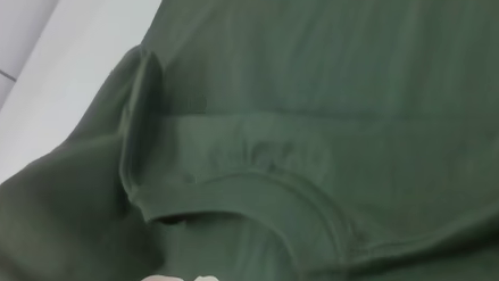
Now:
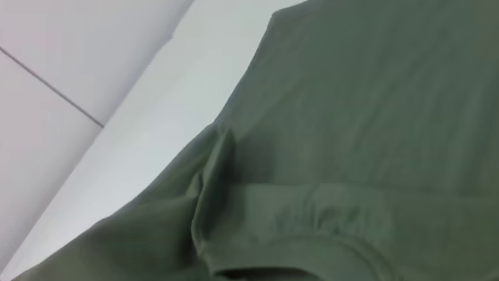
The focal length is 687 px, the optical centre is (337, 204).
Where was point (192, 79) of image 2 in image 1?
[102, 23]
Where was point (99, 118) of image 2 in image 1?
[10, 72]
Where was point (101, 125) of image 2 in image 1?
[13, 79]
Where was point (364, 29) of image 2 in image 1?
out of view
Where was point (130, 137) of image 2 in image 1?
[42, 93]
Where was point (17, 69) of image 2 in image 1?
out of view
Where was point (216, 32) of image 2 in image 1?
out of view
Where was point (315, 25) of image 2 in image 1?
out of view
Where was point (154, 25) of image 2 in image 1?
out of view
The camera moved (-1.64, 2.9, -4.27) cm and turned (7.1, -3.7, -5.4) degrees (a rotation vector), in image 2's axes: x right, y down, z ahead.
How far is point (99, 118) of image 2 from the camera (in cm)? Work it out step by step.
Same point in image 1: (10, 72)
Lens distortion: small
Corrected for the turn = (10, 72) rotated by (-7.1, 3.7, 5.4) degrees = (77, 134)
Shift in x = 77 - 99 = -22 px
Pixels from centre = 77 - 337 = -260 px
Depth = (focal length × move right - pixels from centre × move ahead) / shift = (687 × (-1.64) - (-260) × (-4.27)) / (-22) = (-1126.68 - 1110.2) / (-22) = -2236.88 / (-22) = 101.7 cm
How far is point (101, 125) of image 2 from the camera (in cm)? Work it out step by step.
Same point in image 1: (13, 79)
Lens distortion: small
Corrected for the turn = (13, 79) rotated by (-7.1, 3.7, 5.4) degrees = (79, 141)
Shift in x = 79 - 101 = -22 px
Pixels from centre = 79 - 337 = -258 px
Depth = (focal length × move right - pixels from centre × move ahead) / shift = (687 × (-1.64) - (-258) × (-4.27)) / (-22) = (-1126.68 - 1101.66) / (-22) = -2228.34 / (-22) = 101.3 cm
